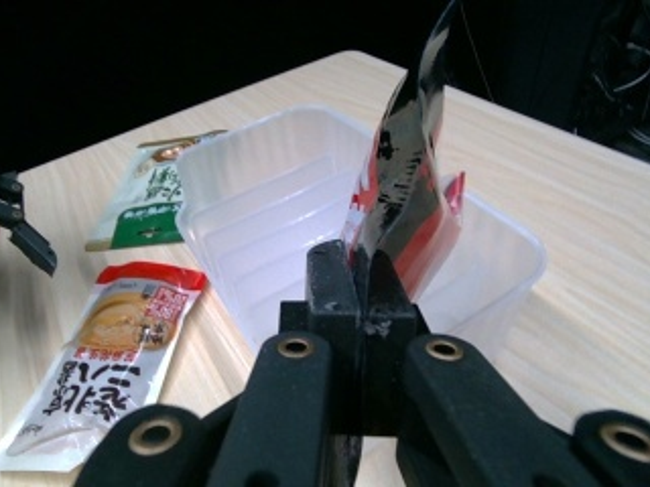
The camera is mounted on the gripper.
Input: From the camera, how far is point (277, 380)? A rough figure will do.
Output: 0.06 m
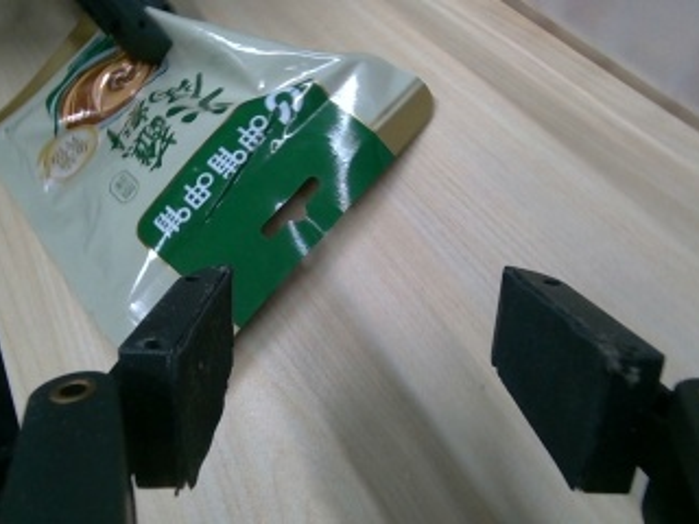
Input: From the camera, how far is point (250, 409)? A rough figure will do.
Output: 0.13 m
